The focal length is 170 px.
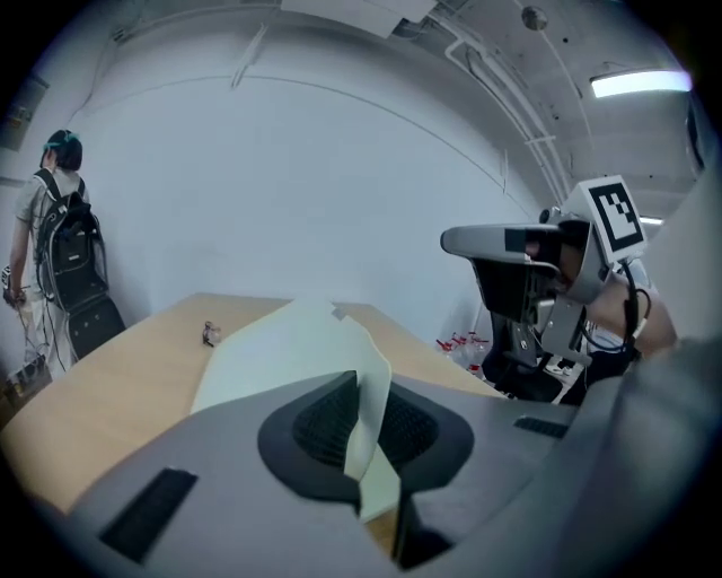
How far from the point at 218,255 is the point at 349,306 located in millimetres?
796

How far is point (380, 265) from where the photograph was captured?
44.24 inches

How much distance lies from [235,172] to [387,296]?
1217mm

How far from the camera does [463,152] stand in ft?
3.97

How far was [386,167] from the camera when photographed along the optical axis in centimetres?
99.7

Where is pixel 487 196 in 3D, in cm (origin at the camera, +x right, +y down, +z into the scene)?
(133.8, -96.7, 142.7)

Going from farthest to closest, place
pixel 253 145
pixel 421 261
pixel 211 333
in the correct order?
pixel 421 261, pixel 253 145, pixel 211 333

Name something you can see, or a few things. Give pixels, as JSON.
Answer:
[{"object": "pale sheet", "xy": [282, 350]}]

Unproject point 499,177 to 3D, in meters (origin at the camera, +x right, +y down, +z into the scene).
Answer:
(1.628, -1.307, 1.469)

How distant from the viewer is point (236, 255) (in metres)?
0.80

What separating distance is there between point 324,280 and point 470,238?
930 mm

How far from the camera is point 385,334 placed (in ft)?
2.22

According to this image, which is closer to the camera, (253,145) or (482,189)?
(253,145)

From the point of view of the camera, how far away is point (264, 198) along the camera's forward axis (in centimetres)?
79.0

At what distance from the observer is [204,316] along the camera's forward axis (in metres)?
0.49

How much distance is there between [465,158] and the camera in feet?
4.04

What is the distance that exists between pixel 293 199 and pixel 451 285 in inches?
54.90

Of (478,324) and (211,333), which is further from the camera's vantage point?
(478,324)
